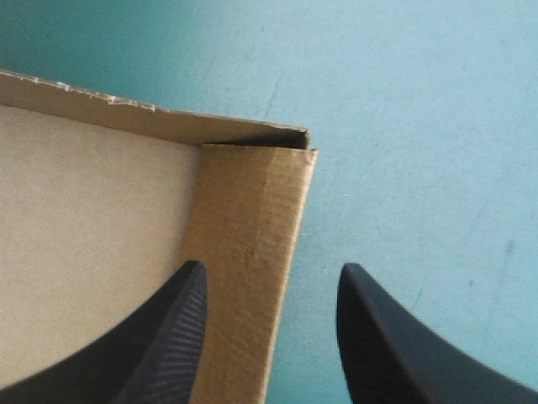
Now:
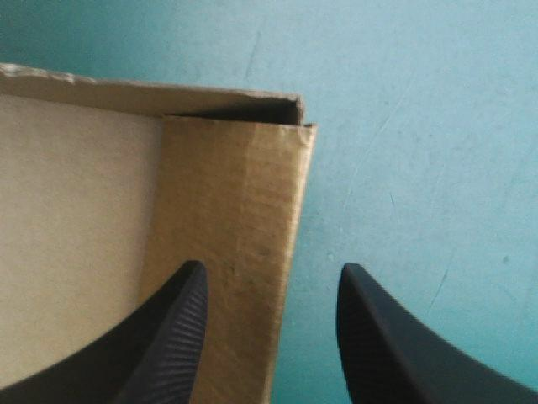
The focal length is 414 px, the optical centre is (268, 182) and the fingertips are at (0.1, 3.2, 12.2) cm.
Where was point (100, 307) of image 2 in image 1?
[132, 301]
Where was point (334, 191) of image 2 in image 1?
[330, 215]
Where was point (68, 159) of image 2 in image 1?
[119, 175]
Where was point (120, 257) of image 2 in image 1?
[153, 258]
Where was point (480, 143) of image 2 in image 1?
[451, 183]
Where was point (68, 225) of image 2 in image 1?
[114, 229]
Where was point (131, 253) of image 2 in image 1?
[162, 256]
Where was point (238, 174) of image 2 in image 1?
[260, 184]
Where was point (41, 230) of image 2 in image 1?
[92, 232]
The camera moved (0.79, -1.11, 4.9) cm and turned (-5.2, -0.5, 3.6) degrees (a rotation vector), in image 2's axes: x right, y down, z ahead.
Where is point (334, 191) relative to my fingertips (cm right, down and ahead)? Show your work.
Same point in image 1: (330, 215)
Lens distortion: small
Corrected for the turn = (330, 215) rotated by (5.2, 0.5, -3.6) degrees = (334, 173)
Shift in y = 173 - 191 = -18 px
Pixels from centre = 173 - 182 = -9 px
Depth = (focal length × move down - pixels from centre × move ahead) / shift = (414 × (-1.11) - (-9) × 4.9) / (-18) = (-459.54 - (-44.1)) / (-18) = -415.44 / (-18) = 23.1 cm
Right of the camera = (x - centre x) × depth / focal length = (334 - 268) × 23.1 / 414 = 3.7 cm
Down from the camera = (y - centre y) × depth / focal length = (191 - 182) × 23.1 / 414 = 0.5 cm
Offset = (right, down, depth) - fingertips = (3.7, 0.5, 23.1) - (0.1, 3.2, 12.2) = (3.6, -2.7, 10.9) cm
Between the fingers? no
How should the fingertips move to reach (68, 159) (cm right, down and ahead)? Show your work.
Same point in image 1: (119, 175)
Lens distortion: small
Corrected for the turn = (119, 175) rotated by (5.2, 0.5, -3.6) degrees = (121, 147)
Shift in x = 121 - 68 = 53 px
Pixels from centre = 121 - 268 = -147 px
Depth = (focal length × move right - pixels from centre × move ahead) / shift = (414 × 0.79 - (-147) × 4.9) / 53 = (327.06 - (-720.3)) / 53 = 1047.36 / 53 = 19.8 cm
Right of the camera ≈ -9.4 cm
Down from the camera ≈ -1.1 cm
Offset = (right, down, depth) - fingertips = (-9.4, -1.1, 19.8) - (0.1, 3.2, 12.2) = (-9.5, -4.3, 7.6) cm
Between the fingers? no
